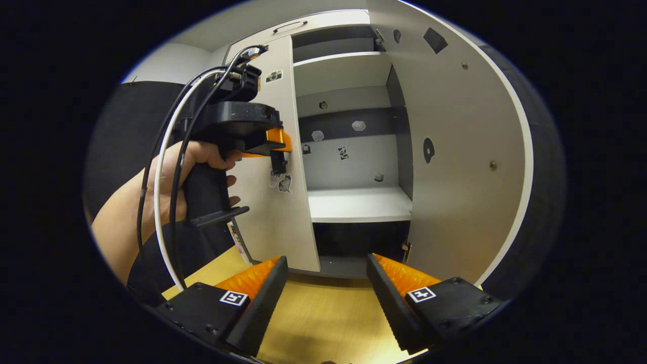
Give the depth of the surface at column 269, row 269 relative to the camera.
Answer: 109 mm
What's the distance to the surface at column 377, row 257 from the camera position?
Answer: 125 mm
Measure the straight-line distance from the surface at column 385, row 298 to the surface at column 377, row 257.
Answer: 55 mm
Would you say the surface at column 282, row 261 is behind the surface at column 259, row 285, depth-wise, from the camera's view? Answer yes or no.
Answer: yes
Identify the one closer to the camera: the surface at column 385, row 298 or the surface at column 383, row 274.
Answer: the surface at column 385, row 298
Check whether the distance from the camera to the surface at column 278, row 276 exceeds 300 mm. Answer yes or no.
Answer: no
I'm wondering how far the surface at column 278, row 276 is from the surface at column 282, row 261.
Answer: 23 mm
